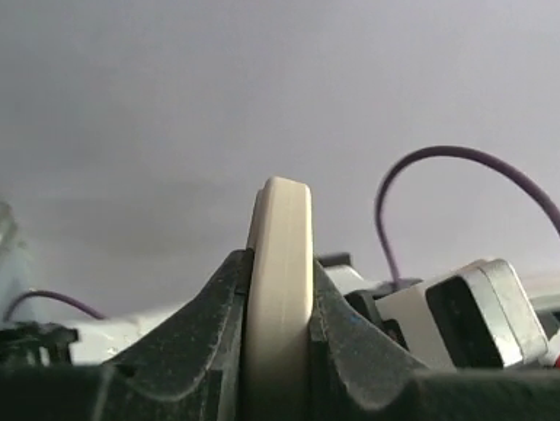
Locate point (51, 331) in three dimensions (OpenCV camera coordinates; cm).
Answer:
(-20.3, 10.7, 50.7)

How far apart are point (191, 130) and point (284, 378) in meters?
0.65

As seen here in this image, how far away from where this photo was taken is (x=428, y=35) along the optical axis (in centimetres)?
68.6

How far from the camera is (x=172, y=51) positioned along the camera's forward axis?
2.206ft

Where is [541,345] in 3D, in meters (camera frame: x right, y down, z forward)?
(0.103, 0.053, 0.222)

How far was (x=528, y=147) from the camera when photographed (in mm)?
785

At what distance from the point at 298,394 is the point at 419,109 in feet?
2.25

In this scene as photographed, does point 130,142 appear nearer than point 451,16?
No

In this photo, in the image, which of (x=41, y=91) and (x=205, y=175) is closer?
(x=41, y=91)

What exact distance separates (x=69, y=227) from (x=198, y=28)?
334mm

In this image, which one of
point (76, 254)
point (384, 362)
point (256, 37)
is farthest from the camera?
point (76, 254)

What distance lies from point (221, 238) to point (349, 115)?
252 mm

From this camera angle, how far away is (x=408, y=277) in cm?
88.9

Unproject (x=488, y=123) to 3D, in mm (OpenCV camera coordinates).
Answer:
(279, -117, 758)

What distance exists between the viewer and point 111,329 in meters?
0.54

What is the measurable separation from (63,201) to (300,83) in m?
0.35

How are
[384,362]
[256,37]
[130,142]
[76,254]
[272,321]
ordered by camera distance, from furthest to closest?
1. [76,254]
2. [130,142]
3. [256,37]
4. [272,321]
5. [384,362]

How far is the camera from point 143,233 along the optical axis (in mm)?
805

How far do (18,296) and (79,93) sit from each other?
0.29 metres

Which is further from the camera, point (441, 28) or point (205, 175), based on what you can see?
point (205, 175)

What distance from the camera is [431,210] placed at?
0.83m

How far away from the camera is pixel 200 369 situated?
76 mm

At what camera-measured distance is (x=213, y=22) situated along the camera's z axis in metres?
0.66
